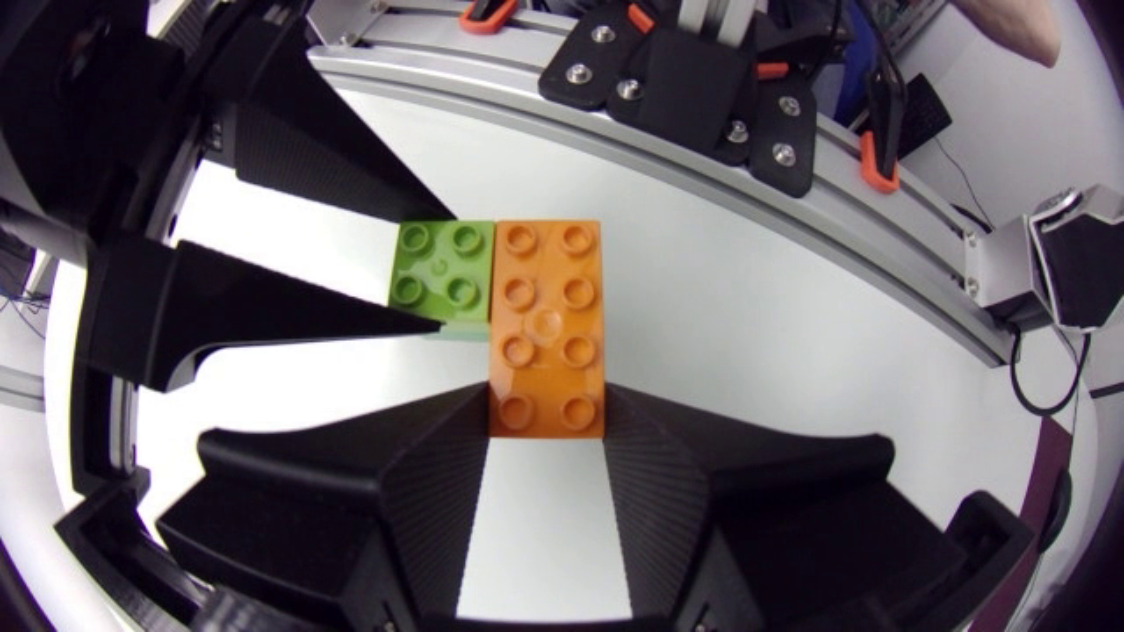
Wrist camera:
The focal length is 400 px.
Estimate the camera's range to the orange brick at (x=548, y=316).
11.3 centimetres

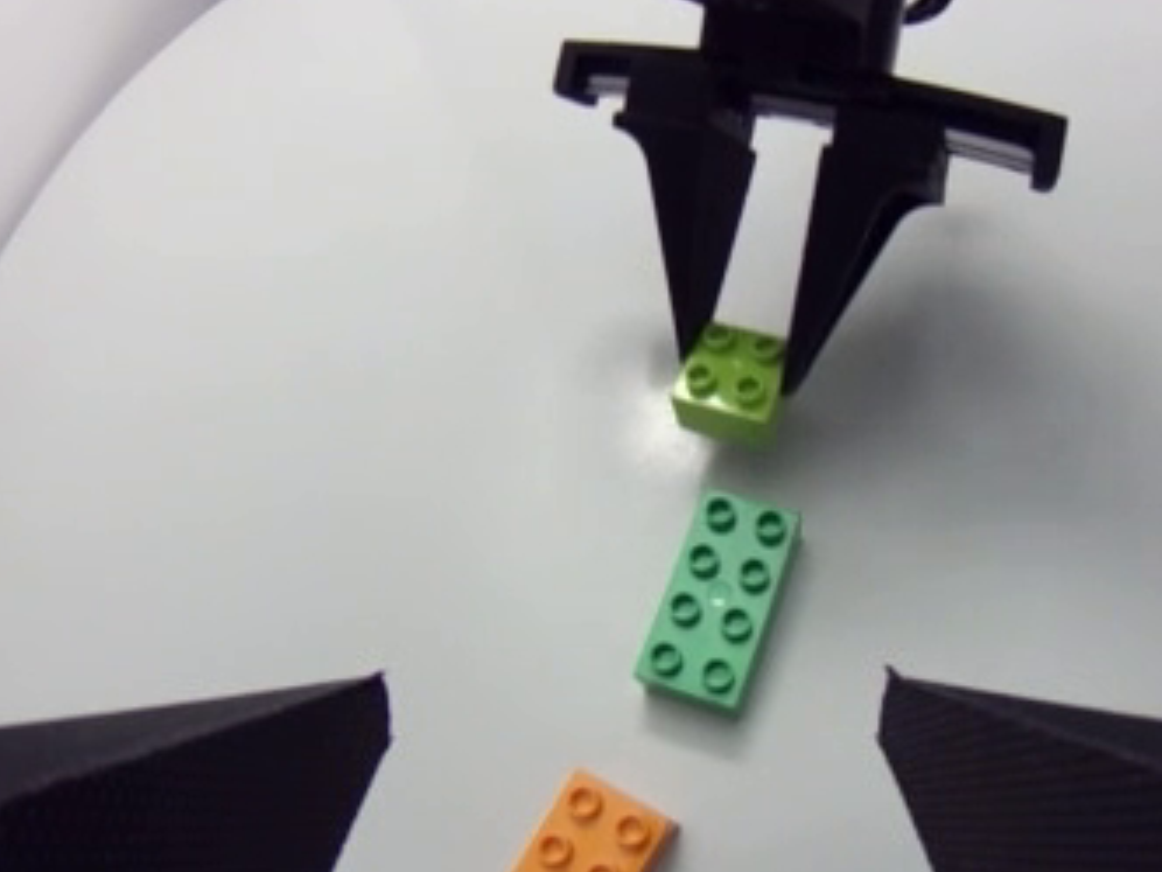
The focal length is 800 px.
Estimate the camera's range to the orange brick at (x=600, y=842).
20.4 centimetres

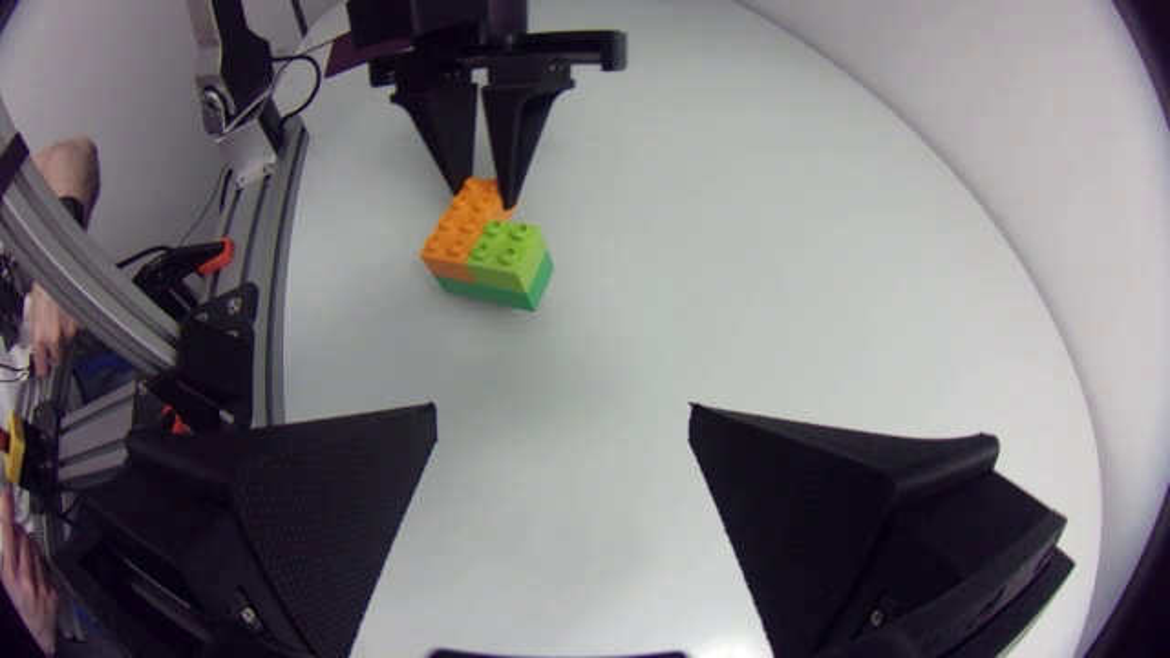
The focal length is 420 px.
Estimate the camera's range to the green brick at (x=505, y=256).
20.8 centimetres

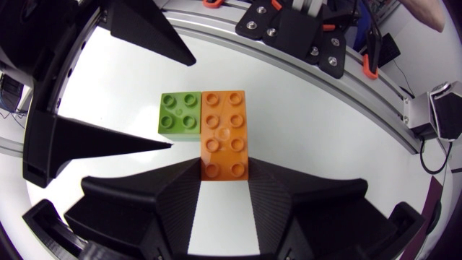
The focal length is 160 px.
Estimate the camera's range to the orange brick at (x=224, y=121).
11.5 centimetres

